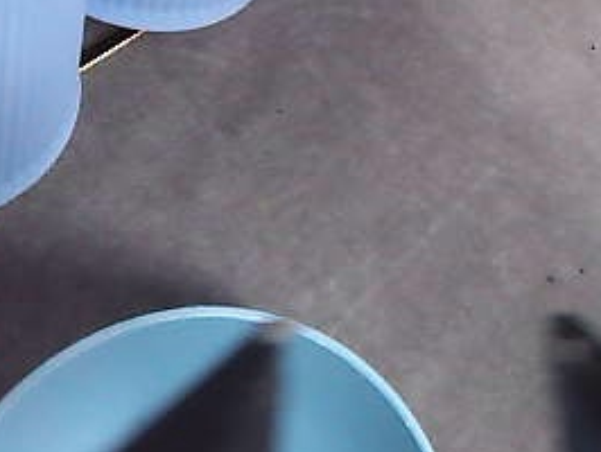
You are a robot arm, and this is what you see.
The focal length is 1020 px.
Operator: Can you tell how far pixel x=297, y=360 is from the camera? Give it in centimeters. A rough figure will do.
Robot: 26cm
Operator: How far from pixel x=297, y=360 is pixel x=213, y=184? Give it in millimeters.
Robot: 84mm
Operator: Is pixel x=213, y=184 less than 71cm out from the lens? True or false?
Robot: true
